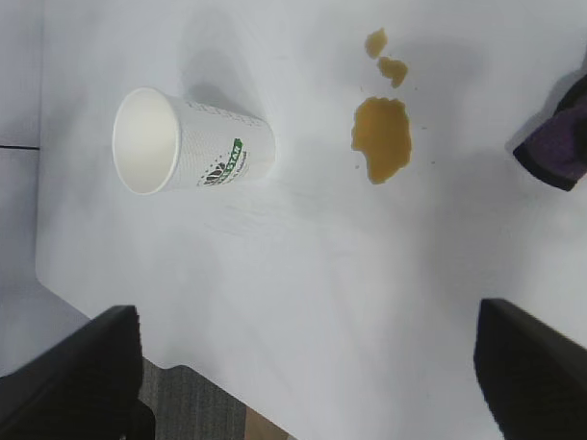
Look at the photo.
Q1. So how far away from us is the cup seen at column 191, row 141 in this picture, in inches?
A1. 13.2

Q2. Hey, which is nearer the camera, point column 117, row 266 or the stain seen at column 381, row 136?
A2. stain seen at column 381, row 136

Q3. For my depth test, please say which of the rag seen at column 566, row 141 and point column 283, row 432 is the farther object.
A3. point column 283, row 432

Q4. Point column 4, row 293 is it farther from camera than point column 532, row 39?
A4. yes

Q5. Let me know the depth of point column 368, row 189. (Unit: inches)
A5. 14.6

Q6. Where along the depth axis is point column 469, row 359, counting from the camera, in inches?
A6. 12.7

